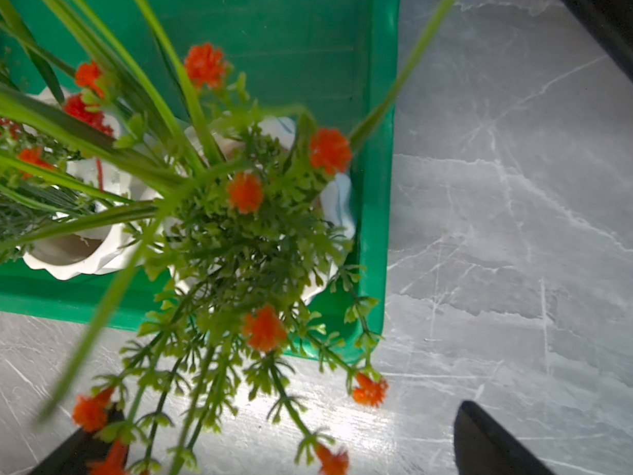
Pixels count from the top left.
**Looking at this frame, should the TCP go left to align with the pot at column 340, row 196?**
No.

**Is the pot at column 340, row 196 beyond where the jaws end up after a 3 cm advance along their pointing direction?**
Yes.

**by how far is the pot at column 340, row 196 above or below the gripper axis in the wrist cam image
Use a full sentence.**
On the wrist cam picture, the pot at column 340, row 196 is away from where the fingers aim, vertically, by 3.4 cm up.

